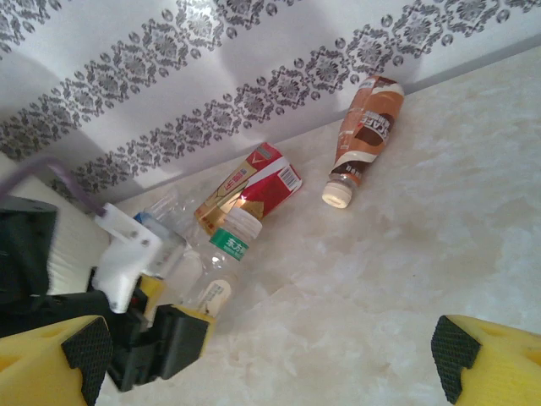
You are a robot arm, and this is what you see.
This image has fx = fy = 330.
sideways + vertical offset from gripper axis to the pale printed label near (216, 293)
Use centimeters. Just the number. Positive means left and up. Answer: [5.8, -16.7]
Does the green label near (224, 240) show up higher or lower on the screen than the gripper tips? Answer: higher
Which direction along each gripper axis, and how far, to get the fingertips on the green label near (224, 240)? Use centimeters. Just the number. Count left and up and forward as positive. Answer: [5.0, -11.7, 24.0]
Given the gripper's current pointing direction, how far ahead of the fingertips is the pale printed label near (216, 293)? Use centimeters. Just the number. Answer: 21.2
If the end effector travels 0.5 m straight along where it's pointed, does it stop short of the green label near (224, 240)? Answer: no
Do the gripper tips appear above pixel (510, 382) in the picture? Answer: yes
